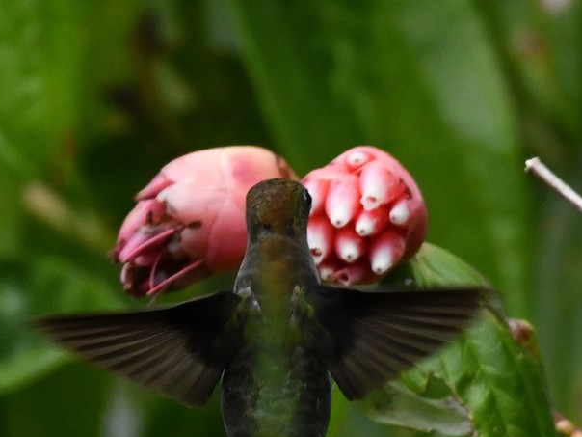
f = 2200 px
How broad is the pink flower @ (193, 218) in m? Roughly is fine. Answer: I'd say 0.03 m.
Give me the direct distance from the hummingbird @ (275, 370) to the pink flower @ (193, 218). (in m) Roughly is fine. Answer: Somewhere around 0.05 m.
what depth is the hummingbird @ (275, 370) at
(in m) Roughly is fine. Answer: About 0.54 m from the camera.
